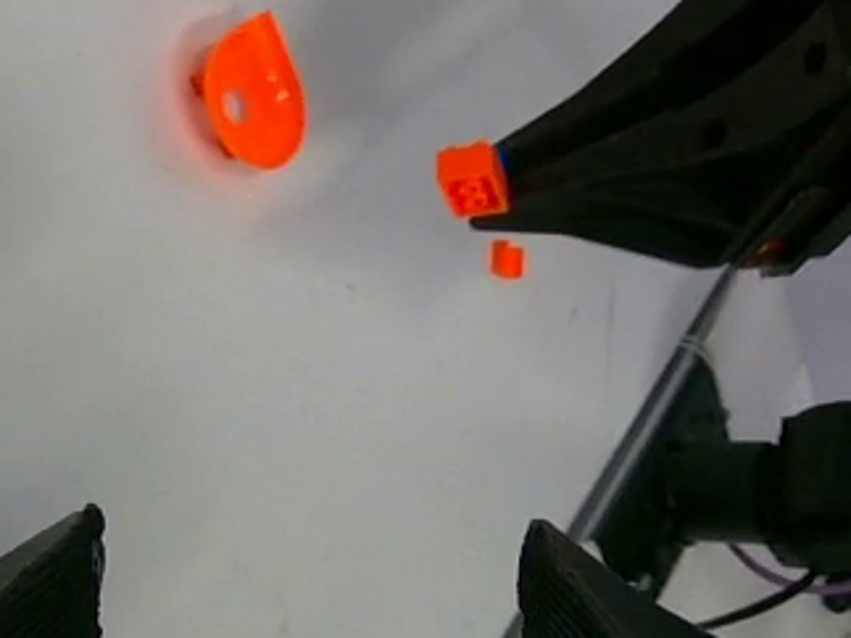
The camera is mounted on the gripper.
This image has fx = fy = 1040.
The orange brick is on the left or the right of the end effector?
Right for the orange brick.
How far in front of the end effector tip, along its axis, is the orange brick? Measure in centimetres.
About 15.9cm.
